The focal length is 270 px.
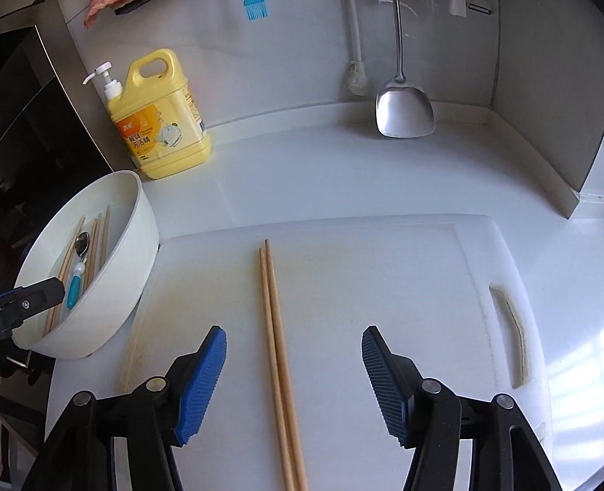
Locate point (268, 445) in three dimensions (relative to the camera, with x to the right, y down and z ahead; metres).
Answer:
(-0.022, 0.137, 0.147)

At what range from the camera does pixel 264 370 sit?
0.18 metres

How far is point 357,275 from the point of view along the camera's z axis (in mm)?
226

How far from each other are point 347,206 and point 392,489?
0.888 feet

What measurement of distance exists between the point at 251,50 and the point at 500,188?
0.42m

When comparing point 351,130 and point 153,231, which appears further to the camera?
point 351,130

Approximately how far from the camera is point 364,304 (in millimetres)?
207

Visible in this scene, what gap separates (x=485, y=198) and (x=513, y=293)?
0.14 m

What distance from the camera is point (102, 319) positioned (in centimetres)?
20.4

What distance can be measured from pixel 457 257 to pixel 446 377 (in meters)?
0.11

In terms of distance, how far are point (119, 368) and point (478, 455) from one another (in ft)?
0.97

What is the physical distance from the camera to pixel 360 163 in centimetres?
34.5

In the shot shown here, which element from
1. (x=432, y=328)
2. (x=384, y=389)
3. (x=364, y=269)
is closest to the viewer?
(x=384, y=389)

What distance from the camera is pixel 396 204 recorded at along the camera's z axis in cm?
28.5

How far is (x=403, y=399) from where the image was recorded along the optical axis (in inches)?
2.57

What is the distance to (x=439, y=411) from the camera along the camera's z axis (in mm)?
57

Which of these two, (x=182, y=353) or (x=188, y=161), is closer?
(x=182, y=353)

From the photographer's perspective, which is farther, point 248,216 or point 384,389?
point 248,216

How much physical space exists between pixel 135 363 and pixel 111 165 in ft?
1.29

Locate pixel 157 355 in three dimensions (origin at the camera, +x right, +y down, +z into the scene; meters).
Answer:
(-0.133, 0.098, 0.204)

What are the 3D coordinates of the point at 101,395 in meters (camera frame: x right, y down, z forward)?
(-0.211, 0.151, 0.188)

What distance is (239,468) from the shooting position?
0.14 m

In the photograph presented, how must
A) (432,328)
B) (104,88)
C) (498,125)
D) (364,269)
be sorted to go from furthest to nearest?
(498,125), (104,88), (364,269), (432,328)
